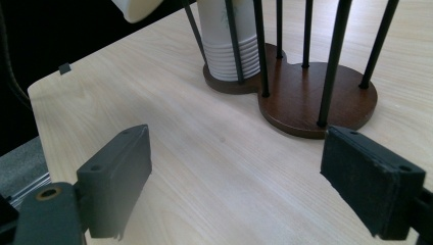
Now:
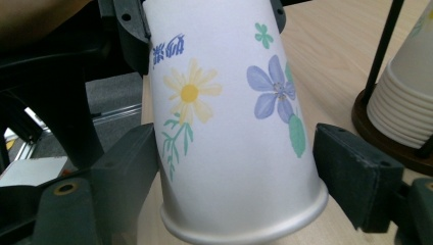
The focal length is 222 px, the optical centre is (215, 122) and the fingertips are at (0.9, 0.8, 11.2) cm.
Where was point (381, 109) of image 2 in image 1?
[212, 65]
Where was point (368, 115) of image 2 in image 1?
[210, 73]
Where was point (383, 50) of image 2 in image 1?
[195, 28]
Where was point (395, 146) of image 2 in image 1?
[229, 84]
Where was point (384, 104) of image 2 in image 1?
[211, 62]
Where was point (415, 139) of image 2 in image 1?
[233, 74]
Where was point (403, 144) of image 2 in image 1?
[231, 81]
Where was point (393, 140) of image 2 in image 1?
[226, 81]
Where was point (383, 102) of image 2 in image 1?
[210, 61]
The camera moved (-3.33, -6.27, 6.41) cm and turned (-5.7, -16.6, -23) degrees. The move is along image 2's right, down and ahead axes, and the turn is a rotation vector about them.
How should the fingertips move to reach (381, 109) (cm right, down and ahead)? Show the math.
In image 1: (212, 65)
Lens distortion: small
Without the rotation = (212, 65) rotated by (5.7, 16.6, 23) degrees = (307, 55)
Disparity in x = 307 − 381 = -74 px
Pixels from centre = 307 − 215 = 92 px
Depth = (focal length × move right − pixels from centre × move ahead) ÷ disparity = (222 × (-3.33) − 92 × 6.41) ÷ (-74) = (-739.26 − 589.72) ÷ (-74) = -1328.98 ÷ (-74) = 18.0 cm
Right of the camera = (x − centre x) × depth ÷ focal length = (381 − 215) × 18.0 ÷ 222 = 13.5 cm
Down from the camera = (y − centre y) × depth ÷ focal length = (109 − 122) × 18.0 ÷ 222 = -1.1 cm
Offset = (right, down, depth) − fingertips = (13.5, -1.1, 18.0) − (0.9, 0.8, 11.2) = (12.6, -1.9, 6.8) cm
Between the fingers? no
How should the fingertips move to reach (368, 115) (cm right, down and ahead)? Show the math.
In image 1: (210, 73)
Lens distortion: small
Without the rotation = (210, 73) rotated by (5.7, 16.6, 23) degrees = (301, 62)
Disparity in x = 301 − 368 = -67 px
Pixels from centre = 301 − 215 = 86 px
Depth = (focal length × move right − pixels from centre × move ahead) ÷ disparity = (222 × (-3.33) − 86 × 6.41) ÷ (-67) = (-739.26 − 551.26) ÷ (-67) = -1290.52 ÷ (-67) = 19.3 cm
Right of the camera = (x − centre x) × depth ÷ focal length = (368 − 215) × 19.3 ÷ 222 = 13.3 cm
Down from the camera = (y − centre y) × depth ÷ focal length = (115 − 122) × 19.3 ÷ 222 = -0.6 cm
Offset = (right, down, depth) − fingertips = (13.3, -0.6, 19.3) − (0.9, 0.8, 11.2) = (12.4, -1.4, 8.1) cm
Between the fingers? no
